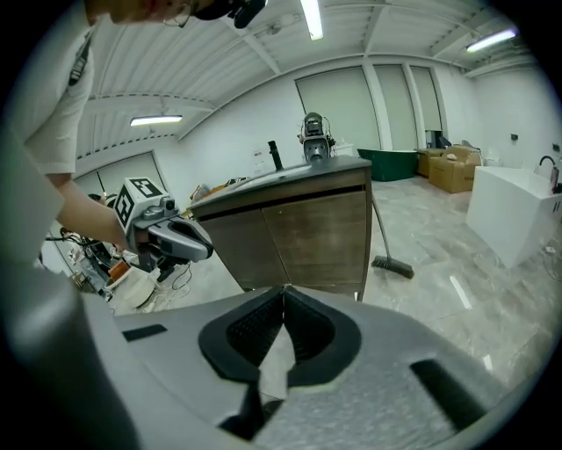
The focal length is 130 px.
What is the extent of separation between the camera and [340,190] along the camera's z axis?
40.6 centimetres

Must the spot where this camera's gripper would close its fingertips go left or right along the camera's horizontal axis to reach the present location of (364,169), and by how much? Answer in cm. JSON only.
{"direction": "right", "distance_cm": 24.8}

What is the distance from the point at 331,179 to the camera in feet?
1.241

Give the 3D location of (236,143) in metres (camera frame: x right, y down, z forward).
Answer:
(-1.239, -2.131, 3.267)

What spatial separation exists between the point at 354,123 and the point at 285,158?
182.4 cm

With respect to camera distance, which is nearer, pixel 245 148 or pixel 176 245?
pixel 176 245

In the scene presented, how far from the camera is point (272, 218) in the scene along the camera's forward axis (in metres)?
0.517

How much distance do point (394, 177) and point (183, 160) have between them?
6.163 m

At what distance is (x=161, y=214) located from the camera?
0.636 ft

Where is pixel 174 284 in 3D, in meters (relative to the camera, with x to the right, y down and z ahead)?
(-1.307, 0.773, 1.270)

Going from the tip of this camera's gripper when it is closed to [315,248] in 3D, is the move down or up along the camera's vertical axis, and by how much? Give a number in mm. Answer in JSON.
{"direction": "down", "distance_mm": 61}

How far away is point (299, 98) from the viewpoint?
7.777ft

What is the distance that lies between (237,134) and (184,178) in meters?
2.555

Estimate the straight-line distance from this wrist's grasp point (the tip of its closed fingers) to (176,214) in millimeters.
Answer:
249

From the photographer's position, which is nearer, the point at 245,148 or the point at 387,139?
the point at 387,139

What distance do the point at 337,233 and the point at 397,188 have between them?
226.6cm

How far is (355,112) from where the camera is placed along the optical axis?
88.48 inches

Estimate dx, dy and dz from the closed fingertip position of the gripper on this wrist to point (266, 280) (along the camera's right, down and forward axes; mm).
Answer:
(-83, 304, 643)

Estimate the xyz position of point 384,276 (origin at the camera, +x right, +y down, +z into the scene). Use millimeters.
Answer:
(702, 380, 739)

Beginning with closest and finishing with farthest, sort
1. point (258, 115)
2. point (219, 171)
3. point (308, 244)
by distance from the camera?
1. point (308, 244)
2. point (258, 115)
3. point (219, 171)

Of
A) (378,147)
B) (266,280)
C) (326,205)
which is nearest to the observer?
(326,205)

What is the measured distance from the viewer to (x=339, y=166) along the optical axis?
1.185ft

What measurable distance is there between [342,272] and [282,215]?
387 mm

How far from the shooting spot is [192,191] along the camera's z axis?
4288 mm

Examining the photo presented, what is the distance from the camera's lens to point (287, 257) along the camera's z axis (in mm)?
603

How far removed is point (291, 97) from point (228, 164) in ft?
8.106

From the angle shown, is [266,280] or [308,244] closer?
[308,244]
